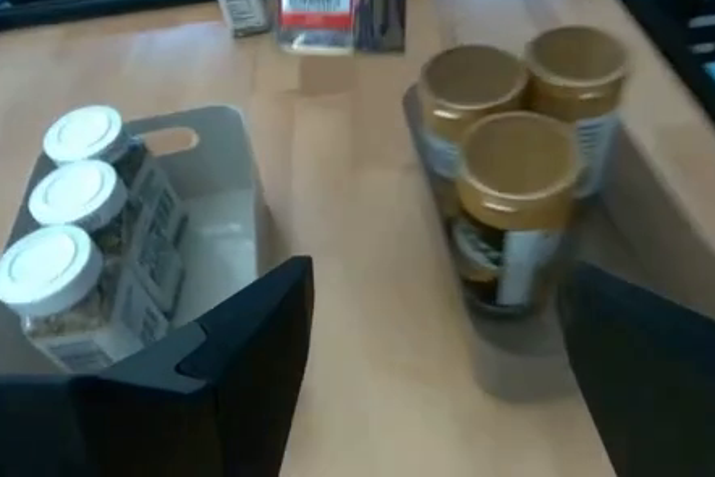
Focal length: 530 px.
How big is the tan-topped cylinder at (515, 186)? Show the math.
Physical span ≈ 10.8 cm
Edges: (496, 304), (528, 111)
Span in pixels = √((528 - 496)² + (304 - 111)²) = 196 px
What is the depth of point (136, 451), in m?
0.045
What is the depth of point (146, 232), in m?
0.307
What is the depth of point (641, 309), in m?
0.079
